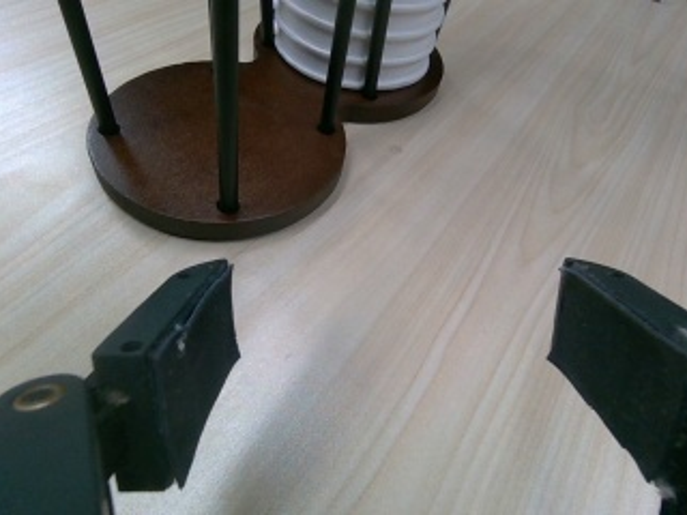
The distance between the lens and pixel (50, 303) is 15.3 cm.
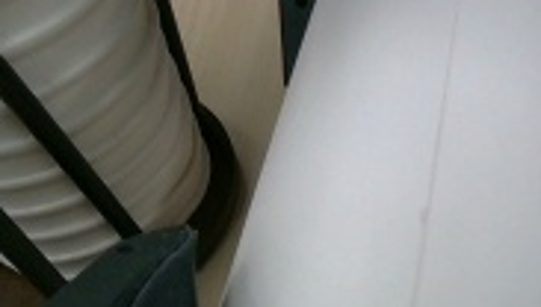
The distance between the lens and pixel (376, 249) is 7.5 cm.
